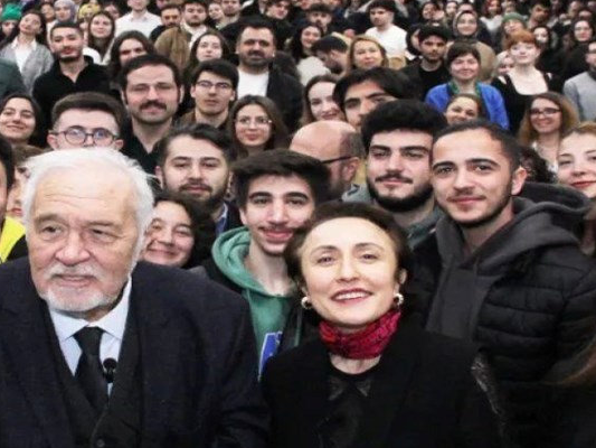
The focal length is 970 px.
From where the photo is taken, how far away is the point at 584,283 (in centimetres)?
267

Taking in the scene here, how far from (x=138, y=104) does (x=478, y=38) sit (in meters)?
6.30

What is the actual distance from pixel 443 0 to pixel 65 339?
1221 centimetres

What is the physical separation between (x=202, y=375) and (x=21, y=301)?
0.41m

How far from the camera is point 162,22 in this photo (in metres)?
8.45

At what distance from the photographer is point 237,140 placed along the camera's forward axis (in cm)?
437

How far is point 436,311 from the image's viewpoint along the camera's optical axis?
2814mm

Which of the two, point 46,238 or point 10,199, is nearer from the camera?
point 46,238

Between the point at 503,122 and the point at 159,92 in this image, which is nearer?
the point at 159,92

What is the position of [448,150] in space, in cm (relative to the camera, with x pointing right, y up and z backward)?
(44, 22, -294)

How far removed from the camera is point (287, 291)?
2.79m

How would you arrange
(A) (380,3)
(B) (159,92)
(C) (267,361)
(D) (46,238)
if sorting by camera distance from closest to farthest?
(D) (46,238) → (C) (267,361) → (B) (159,92) → (A) (380,3)

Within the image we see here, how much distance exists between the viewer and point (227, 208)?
370 centimetres

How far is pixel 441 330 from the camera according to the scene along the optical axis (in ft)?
9.17

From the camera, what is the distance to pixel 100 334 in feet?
6.54

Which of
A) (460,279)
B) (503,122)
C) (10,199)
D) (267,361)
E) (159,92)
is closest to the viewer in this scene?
(267,361)

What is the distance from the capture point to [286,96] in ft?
19.5

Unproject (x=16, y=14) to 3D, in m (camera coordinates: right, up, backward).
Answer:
(-3.02, 2.26, -10.11)

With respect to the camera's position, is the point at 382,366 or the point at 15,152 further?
the point at 15,152

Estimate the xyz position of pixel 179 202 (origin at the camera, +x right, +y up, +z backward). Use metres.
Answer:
(-0.38, 0.07, -3.11)

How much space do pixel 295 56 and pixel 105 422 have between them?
683cm

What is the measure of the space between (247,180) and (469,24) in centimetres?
680

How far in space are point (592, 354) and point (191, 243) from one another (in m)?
1.26
